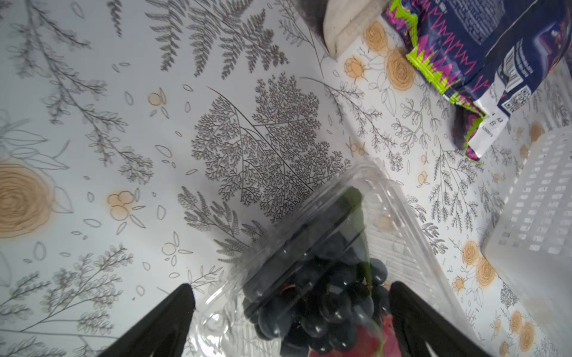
### Which way is the white perforated plastic basket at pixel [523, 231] from the gripper, left or right? Tell me briefly.
Looks like right.

### Is the leaf at pixel [62, 206] on the gripper's right or left side? Tell me briefly.
My answer: left.

### Ignoring left-right and up-down, how far ahead of the fingers along the gripper's axis is the white perforated plastic basket (inches)? No need to be exact. Tell me briefly.
Around 4 in to go.

